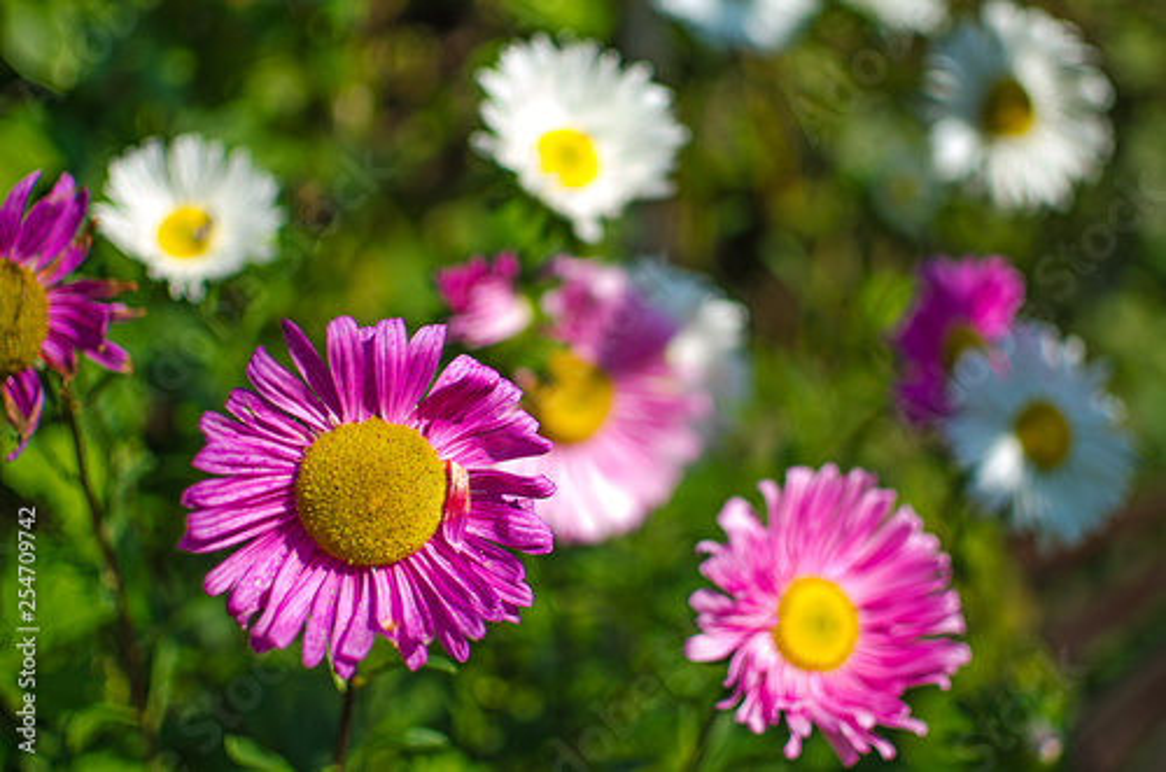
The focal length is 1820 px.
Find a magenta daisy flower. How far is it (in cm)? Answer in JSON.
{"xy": [367, 495], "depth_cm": 28.4}
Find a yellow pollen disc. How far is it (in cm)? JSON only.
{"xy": [371, 493], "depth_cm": 28.4}
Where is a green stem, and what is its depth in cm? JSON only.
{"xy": [110, 574], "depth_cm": 34.4}
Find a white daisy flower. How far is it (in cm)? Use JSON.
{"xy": [1041, 434], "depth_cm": 42.2}
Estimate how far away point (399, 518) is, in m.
0.28
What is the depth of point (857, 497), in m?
0.34
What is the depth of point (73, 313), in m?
0.30
